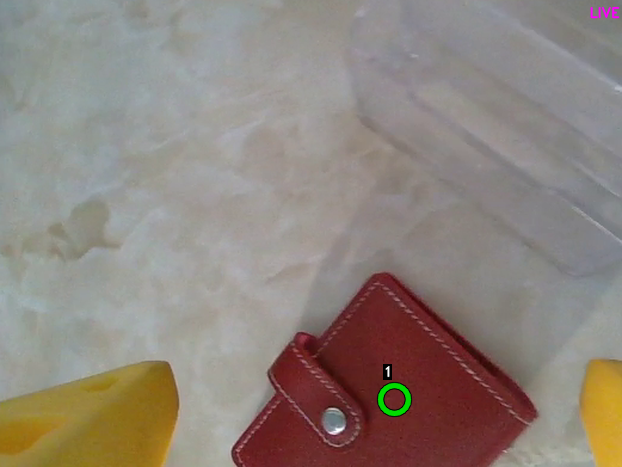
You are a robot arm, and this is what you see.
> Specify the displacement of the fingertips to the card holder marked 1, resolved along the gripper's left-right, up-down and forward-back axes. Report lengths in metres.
right: 0.006 meters, down: 0.068 meters, forward: 0.057 meters
